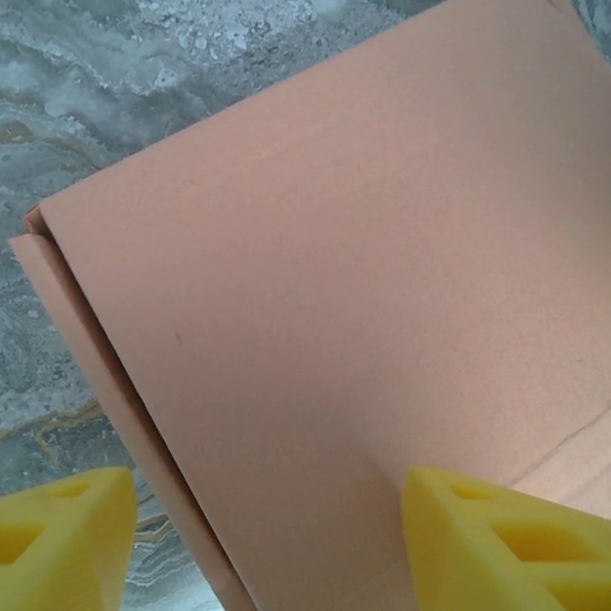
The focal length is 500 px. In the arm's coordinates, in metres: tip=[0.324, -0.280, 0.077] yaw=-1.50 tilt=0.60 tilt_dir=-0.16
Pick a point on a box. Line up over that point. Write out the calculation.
Box: pixel (359, 281)
Spot straight below the gripper: (262, 486)
Gap right in the picture ≈ 0.022 m
Gap up in the picture ≈ 0.044 m
Picture right, in the arm's axes = (cos(yaw), sin(yaw)) = (cos(-1.50), sin(-1.50)) = (0.071, -0.997)
Picture up, in the arm's axes = (-sin(yaw), cos(yaw)) = (0.997, 0.071)
Move = gap right × picture right + gap up × picture up = 0.022 × (0.071, -0.997) + 0.044 × (0.997, 0.071) = (0.045, -0.019) m
Target = tip + move = (0.324, -0.280) + (0.045, -0.019) = (0.369, -0.299) m
Distance to move = √(0.045² + (-0.019)²) = 0.049 m
Lined up before the move (within 0.02 m)? 0.049 ≥ 0.02, so no
